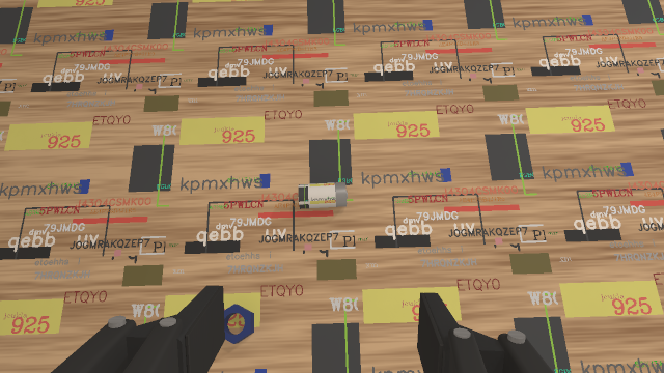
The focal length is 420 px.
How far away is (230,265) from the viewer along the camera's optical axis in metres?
0.441

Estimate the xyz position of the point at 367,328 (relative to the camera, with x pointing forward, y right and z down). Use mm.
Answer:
(420, 36, 142)

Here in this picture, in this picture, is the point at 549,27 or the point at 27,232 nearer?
the point at 27,232

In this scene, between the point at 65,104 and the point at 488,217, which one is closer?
the point at 488,217

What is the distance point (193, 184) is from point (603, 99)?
1.585ft

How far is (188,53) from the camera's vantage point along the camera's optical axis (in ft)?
1.716

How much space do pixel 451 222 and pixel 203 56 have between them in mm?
355

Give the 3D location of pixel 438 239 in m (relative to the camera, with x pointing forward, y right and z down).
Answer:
(0.447, 0.112, 0.056)

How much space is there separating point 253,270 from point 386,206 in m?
0.156

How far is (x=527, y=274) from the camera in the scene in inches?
17.10

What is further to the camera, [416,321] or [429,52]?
[429,52]

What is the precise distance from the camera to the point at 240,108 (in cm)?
49.8

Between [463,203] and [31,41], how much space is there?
561 millimetres

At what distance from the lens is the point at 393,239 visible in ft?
1.467

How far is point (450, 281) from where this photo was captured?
0.433 meters

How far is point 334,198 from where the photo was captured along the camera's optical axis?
43.7 centimetres

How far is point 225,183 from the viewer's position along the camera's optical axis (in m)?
0.469
